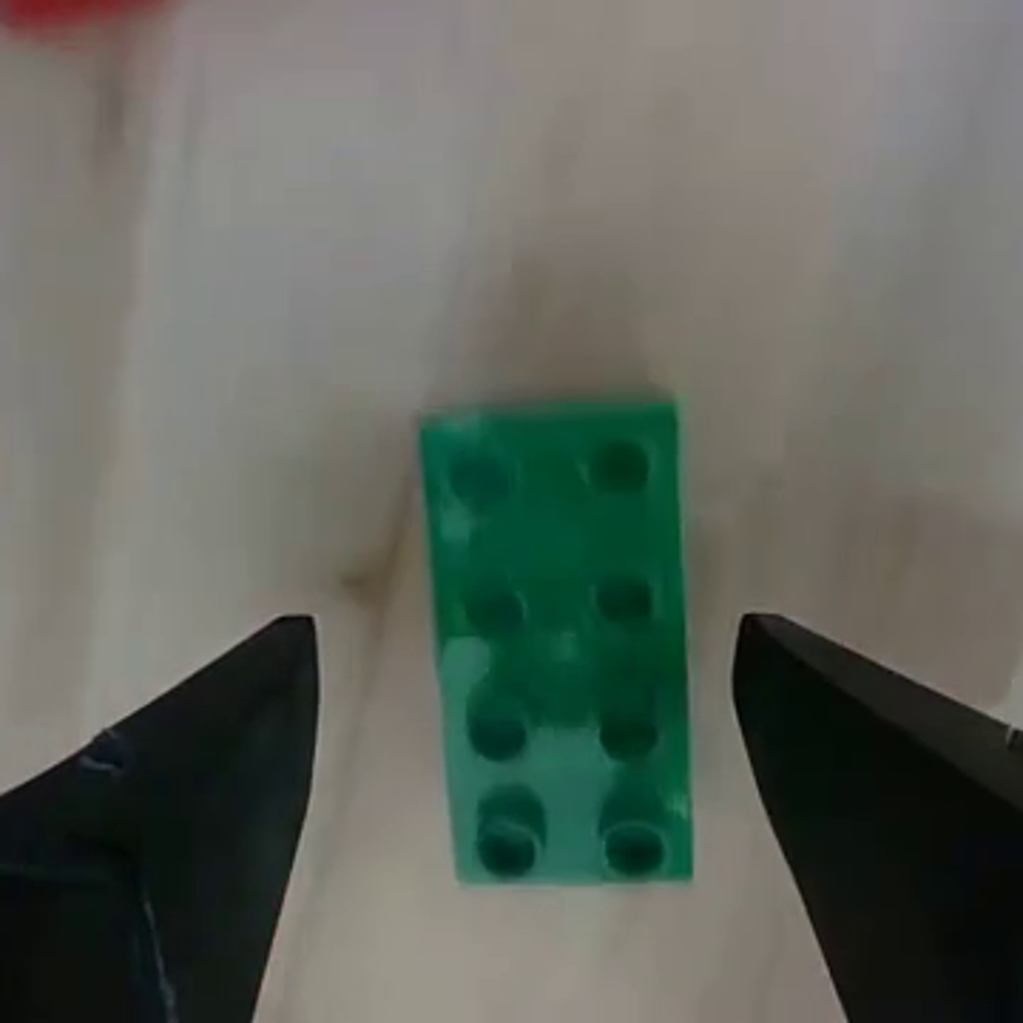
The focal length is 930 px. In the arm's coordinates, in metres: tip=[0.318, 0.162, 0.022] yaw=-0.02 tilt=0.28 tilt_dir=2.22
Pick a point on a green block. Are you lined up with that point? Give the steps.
Green block: at (552, 478)
Where the gripper would land: (558, 638)
Error right in the image ≈ -0.001 m
Error up in the image ≈ 0.021 m
Image right, in the arm's axes = (cos(yaw), sin(yaw)) = (cos(-0.02), sin(-0.02)) = (1.000, -0.020)
Image up, in the arm's axes = (-sin(yaw), cos(yaw)) = (0.020, 1.000)
Move = error right × image right + error up × image up = -0.001 × (1.000, -0.020) + 0.021 × (0.020, 1.000) = (-0.001, 0.021) m
New position = tip + move = (0.318, 0.162) + (-0.001, 0.021) = (0.317, 0.183) m
Distance to move = √((-0.001)² + 0.021²) = 0.021 m
Lined up (within 0.02 m)? 0.021 ≥ 0.02, so no
